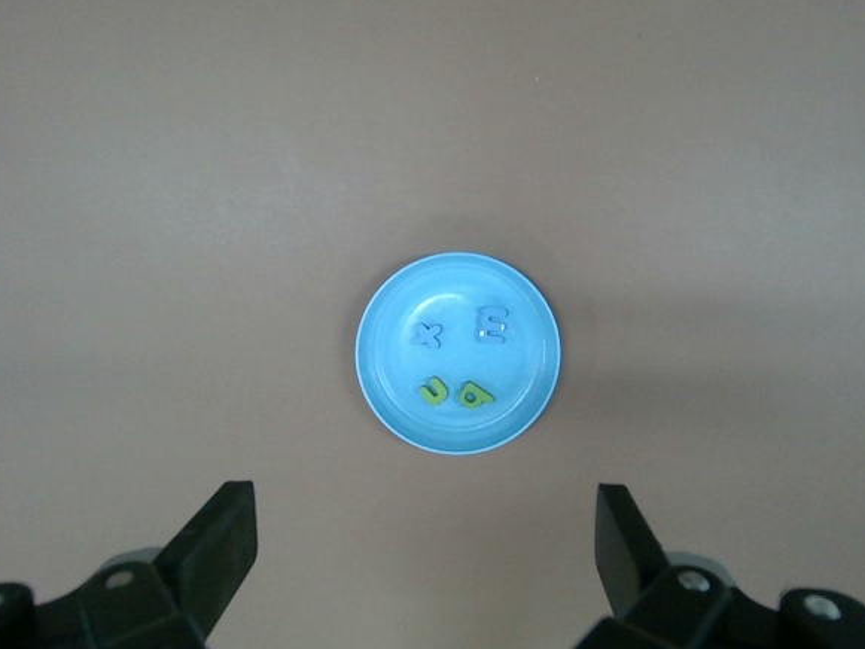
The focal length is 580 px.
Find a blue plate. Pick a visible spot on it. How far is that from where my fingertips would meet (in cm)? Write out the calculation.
Where the fingertips would meet: pixel (425, 516), depth ≈ 16.4 cm
Blue plate: pixel (459, 335), depth ≈ 58.2 cm
Ahead = object depth - fingertip depth = 58.2 - 16.4 = 41.8 cm
Right of the fingertips ≈ 0.8 cm
Down from the fingertips ≈ -2.4 cm
Distance = √(ahead² + right² + down²) = √(41.8² + 0.8² + (-2.4)²) = 41.9 cm
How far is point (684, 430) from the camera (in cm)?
60.2
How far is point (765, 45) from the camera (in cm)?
57.1
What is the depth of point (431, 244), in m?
0.579
